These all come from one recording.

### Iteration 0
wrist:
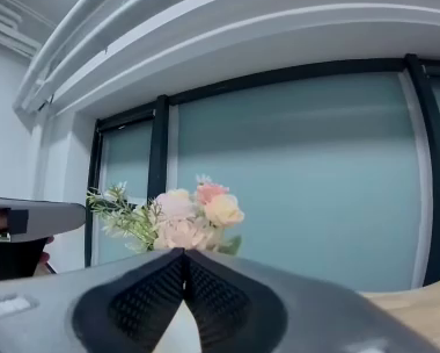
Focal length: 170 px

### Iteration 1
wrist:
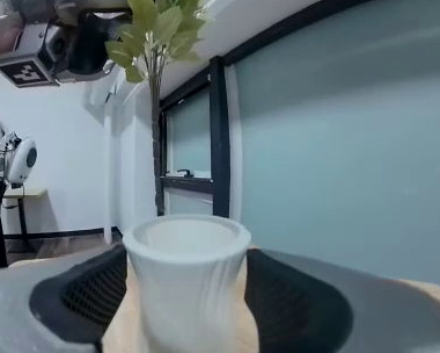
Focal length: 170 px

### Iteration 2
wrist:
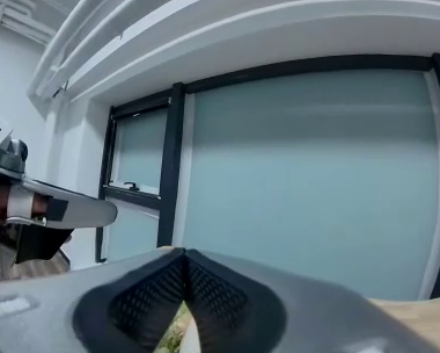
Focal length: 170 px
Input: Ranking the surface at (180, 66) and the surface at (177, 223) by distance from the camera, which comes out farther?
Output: the surface at (177, 223)
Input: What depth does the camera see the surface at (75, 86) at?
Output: 1383mm
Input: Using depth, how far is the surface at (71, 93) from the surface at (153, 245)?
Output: 2039mm
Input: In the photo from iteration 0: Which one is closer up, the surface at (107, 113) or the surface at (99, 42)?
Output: the surface at (99, 42)
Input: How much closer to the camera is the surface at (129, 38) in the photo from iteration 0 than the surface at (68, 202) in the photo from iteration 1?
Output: 1035mm
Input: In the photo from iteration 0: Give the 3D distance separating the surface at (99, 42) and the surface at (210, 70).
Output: 758mm
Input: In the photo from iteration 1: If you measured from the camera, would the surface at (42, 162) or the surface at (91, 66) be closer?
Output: the surface at (91, 66)
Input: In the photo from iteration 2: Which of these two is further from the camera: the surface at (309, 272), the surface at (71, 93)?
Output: the surface at (71, 93)
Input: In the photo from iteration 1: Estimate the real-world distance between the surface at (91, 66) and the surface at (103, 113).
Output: 2783mm
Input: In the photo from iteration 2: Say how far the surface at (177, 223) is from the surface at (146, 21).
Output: 1408mm
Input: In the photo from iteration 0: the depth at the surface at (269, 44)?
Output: 765mm
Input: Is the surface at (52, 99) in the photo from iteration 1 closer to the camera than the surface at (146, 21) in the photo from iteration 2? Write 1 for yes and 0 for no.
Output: 0
